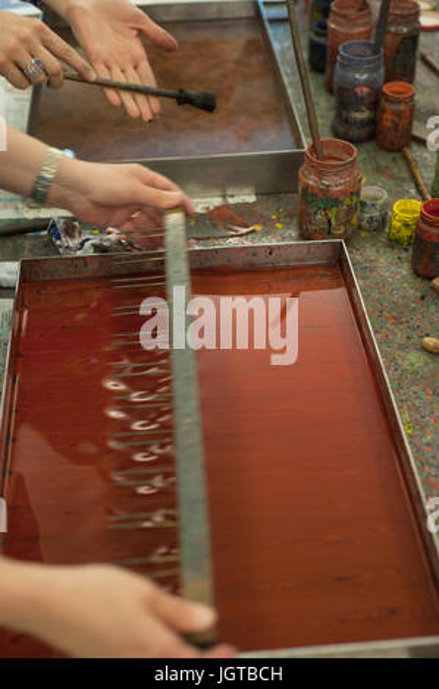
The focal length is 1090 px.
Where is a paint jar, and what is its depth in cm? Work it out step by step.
Pixel: (329, 192)
Edges: (325, 238), (335, 139)
Size in the image = √((335 − 325)² + (238 − 139)²) = 100 px
True size ≈ 10.5 cm
Depth = focal length × true size ÷ size in the image = 1090 × 10.5 ÷ 100 = 114.5 cm
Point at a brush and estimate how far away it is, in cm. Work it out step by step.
Pixel: (156, 91)
Edges: (65, 75), (215, 103)
Size in the image = √((215 − 65)² + (103 − 75)²) = 153 px
True size ≈ 17.6 cm
Depth = focal length × true size ÷ size in the image = 1090 × 17.6 ÷ 153 = 125.4 cm
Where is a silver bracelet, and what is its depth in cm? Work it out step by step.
Pixel: (46, 175)
Edges: (37, 203), (57, 148)
Size in the image = √((57 − 37)² + (203 − 148)²) = 59 px
True size ≈ 5.6 cm
Depth = focal length × true size ÷ size in the image = 1090 × 5.6 ÷ 59 = 103.5 cm
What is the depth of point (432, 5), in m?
1.662
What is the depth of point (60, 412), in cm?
99.2
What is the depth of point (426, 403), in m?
1.026
